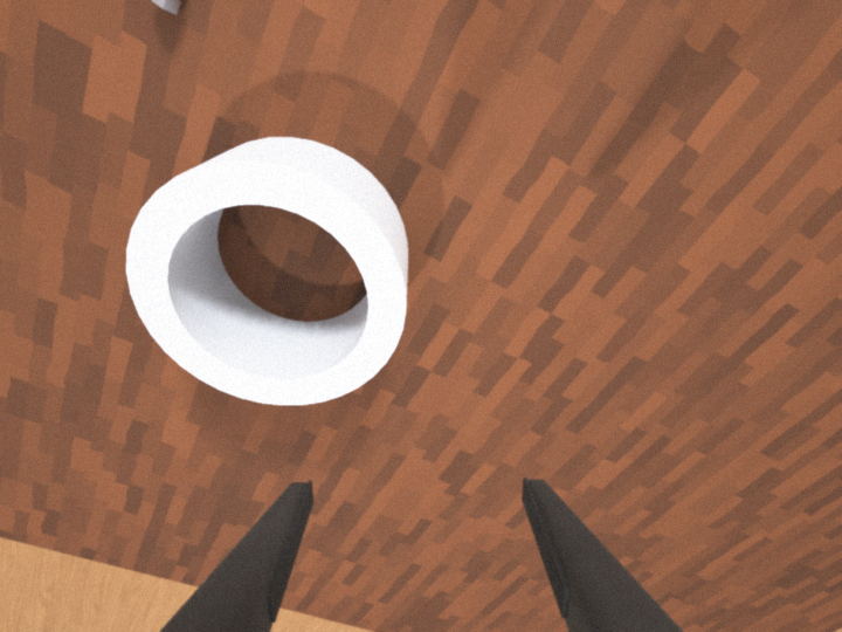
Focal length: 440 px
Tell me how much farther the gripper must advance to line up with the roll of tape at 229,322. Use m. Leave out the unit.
0.094

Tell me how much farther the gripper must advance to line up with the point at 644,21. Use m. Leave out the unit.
0.088

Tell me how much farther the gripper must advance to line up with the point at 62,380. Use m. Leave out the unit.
0.131

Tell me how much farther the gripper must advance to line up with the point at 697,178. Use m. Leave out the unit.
0.102

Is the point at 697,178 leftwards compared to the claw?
No

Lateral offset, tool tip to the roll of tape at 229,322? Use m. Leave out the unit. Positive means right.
-0.086

